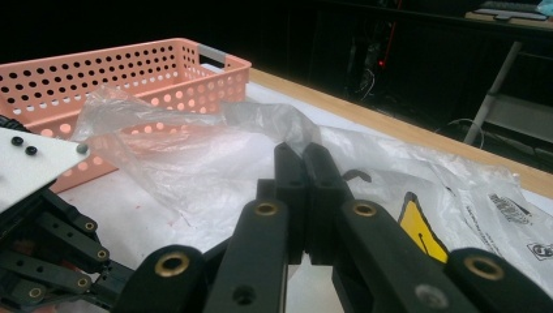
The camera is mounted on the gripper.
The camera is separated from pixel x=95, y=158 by 0.306 m.
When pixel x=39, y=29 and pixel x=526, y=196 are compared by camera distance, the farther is pixel x=39, y=29.
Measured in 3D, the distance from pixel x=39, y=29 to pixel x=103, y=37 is 0.195 m.
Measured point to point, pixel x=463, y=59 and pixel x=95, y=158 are 1.647 m apart.
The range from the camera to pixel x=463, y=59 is 1.401 m.
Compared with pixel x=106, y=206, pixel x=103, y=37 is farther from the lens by 0.755 m.
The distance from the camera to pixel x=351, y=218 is 0.068 m.
